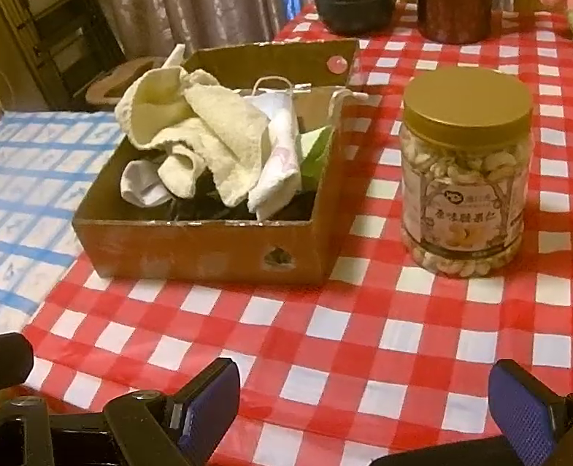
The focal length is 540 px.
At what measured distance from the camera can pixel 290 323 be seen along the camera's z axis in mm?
407

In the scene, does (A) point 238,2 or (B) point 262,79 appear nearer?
(B) point 262,79

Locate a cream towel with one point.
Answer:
(201, 131)

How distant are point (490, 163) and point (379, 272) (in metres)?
0.131

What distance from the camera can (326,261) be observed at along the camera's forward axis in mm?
437

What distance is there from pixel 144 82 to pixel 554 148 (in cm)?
40.9

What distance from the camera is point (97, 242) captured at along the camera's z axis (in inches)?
17.76

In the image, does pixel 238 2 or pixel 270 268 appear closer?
pixel 270 268

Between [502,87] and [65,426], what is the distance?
362 mm

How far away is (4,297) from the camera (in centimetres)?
92.4

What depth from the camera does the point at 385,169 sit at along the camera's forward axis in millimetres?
530

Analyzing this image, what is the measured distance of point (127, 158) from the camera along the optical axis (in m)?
0.530

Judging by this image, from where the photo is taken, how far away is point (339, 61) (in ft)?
2.134

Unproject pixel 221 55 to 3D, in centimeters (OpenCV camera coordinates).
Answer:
(-8.8, -22.7, 67.8)

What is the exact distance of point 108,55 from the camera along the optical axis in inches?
91.69

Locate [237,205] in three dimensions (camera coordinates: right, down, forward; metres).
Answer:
(-0.042, -0.023, 0.469)

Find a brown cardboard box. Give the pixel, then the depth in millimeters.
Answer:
(212, 255), 429 millimeters

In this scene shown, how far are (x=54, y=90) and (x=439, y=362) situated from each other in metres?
2.155

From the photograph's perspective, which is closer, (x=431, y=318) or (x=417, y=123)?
(x=417, y=123)
